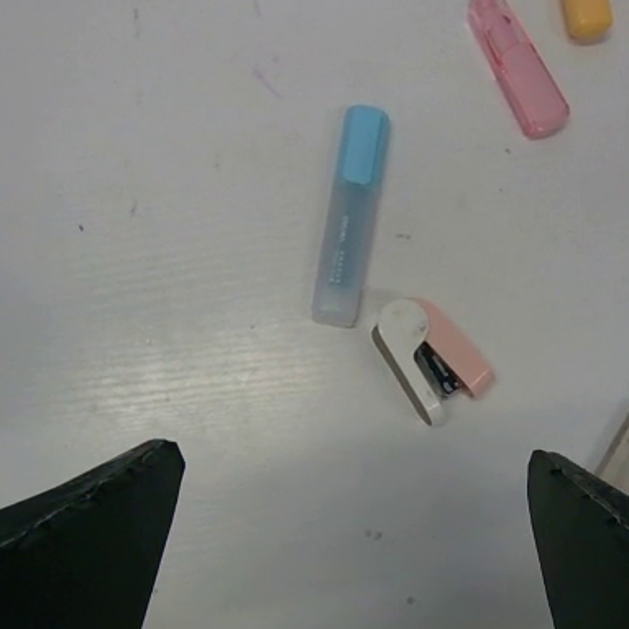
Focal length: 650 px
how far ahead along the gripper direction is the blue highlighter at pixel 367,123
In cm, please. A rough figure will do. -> 24
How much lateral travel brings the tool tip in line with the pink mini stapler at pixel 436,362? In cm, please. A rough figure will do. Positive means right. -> +4
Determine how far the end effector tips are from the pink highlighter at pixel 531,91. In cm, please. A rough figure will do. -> 28
